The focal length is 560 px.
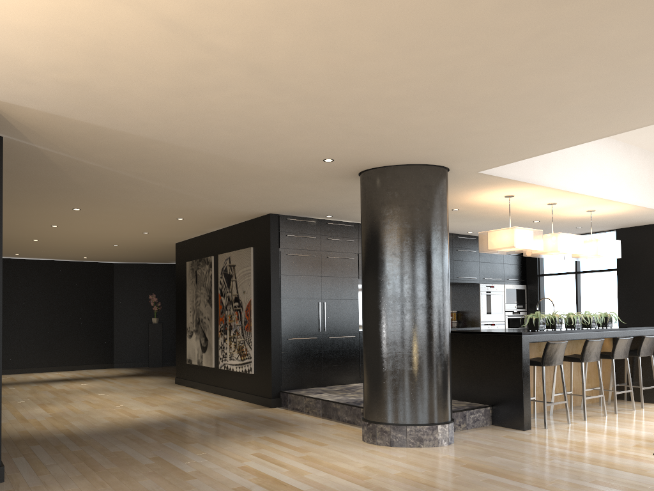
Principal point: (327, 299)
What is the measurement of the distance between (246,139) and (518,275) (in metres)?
7.93

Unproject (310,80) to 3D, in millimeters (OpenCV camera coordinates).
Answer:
(-102, -1364, 3521)

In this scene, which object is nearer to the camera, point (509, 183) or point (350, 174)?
point (350, 174)

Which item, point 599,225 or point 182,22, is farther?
point 599,225

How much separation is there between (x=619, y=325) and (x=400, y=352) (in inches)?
242

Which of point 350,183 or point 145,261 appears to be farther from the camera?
point 145,261

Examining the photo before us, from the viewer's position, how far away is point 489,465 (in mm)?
4751

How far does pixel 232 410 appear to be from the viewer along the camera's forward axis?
7.74 metres

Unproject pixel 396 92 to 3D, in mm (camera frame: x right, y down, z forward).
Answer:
(461, -1365, 3717)

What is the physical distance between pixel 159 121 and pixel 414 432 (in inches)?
140

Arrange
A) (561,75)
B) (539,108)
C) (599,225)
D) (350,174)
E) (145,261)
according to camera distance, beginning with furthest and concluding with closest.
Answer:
(145,261), (599,225), (350,174), (539,108), (561,75)

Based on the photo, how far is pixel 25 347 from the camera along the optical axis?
1343 cm

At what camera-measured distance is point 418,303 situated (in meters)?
5.45

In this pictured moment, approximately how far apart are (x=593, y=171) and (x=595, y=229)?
3.07 m

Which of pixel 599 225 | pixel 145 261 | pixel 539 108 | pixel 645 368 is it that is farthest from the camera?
pixel 145 261

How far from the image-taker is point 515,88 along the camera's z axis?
368cm

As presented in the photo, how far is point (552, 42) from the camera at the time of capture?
10.0 ft

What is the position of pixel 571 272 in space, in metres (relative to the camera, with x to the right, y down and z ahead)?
(4.59, -0.52, 10.57)

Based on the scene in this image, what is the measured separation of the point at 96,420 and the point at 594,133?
634 cm

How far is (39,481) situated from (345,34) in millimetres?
3962

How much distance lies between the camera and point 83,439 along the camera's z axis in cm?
596

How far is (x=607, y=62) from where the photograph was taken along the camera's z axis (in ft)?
10.9

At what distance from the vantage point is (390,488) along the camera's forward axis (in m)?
4.15
